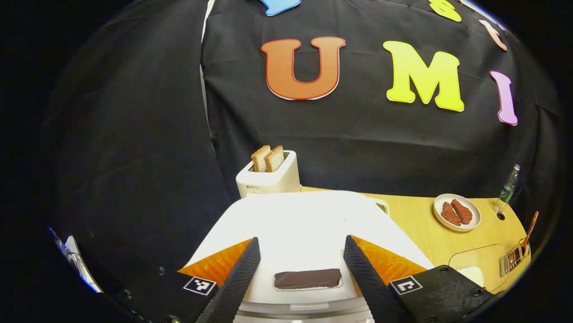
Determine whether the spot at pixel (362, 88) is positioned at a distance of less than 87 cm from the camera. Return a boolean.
true
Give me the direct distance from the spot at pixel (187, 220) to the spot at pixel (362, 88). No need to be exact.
roughly 96 cm
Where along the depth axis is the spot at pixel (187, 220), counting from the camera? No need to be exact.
roughly 70 cm
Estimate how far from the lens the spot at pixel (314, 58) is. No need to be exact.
roughly 56 cm
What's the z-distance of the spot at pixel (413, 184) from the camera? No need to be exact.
roughly 60 cm
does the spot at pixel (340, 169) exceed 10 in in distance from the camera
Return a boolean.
true
